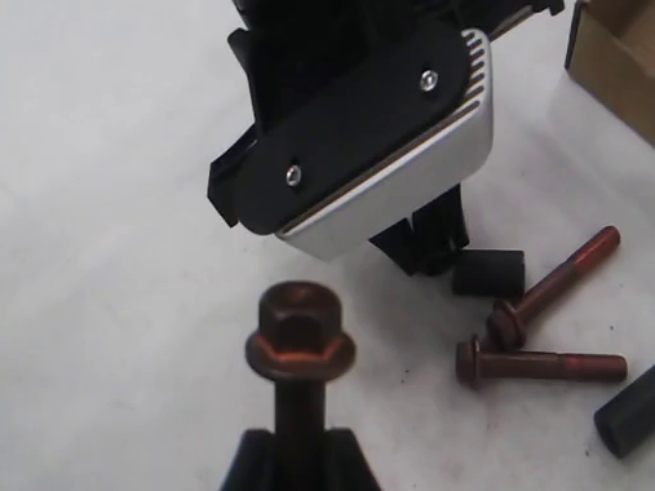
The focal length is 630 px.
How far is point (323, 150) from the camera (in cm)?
16.0
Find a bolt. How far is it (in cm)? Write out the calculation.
Location: (508, 322)
Edges: (492, 341), (595, 235)
Span in the image = √((595 − 492)² + (341 − 235)²) = 148 px
Actual span ≈ 6.7 cm
Distance from the camera = focal length × actual span / span in the image = 630 × 6.7 / 148 = 28.5 cm
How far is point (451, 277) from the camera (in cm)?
28.9
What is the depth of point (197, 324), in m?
0.31
